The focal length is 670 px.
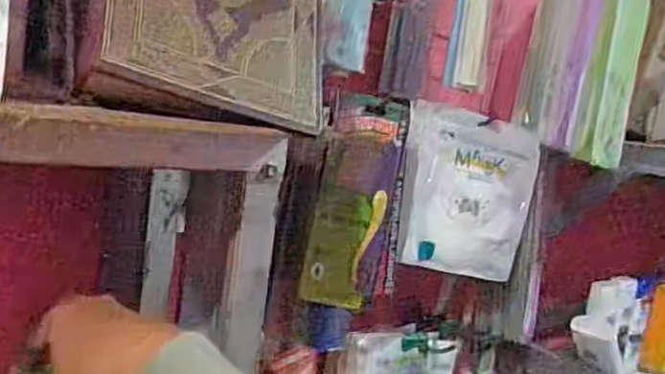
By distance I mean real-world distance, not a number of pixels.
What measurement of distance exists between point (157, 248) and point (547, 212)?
513mm

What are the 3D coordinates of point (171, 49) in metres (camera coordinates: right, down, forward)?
(-0.086, -0.074, 0.357)

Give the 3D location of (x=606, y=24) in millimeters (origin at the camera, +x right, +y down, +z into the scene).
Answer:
(307, -182, 749)

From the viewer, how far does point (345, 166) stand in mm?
631

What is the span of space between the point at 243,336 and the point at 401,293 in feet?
1.477

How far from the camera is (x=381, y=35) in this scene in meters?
0.793

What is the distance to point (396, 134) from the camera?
0.643 meters

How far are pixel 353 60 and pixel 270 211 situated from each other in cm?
25.2

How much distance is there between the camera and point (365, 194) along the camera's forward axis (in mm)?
639

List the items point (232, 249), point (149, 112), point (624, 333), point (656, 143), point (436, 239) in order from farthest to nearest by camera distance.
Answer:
point (624, 333) → point (656, 143) → point (436, 239) → point (232, 249) → point (149, 112)

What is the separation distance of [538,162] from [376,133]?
23.3cm

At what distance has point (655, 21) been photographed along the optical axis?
93.7cm

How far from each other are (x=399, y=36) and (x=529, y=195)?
238mm

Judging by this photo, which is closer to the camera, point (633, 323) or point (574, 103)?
point (574, 103)

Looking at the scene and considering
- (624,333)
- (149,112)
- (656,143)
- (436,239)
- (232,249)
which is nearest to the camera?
(149,112)

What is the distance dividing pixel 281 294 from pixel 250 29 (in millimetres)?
352

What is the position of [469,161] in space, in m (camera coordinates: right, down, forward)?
(0.150, -0.028, 0.733)

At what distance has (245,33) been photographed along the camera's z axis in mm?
395

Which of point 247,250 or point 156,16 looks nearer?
point 156,16

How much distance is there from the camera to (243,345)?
469 millimetres

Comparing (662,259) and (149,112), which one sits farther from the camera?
(662,259)

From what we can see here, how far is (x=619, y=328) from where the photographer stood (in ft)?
3.319

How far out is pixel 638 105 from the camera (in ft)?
2.970
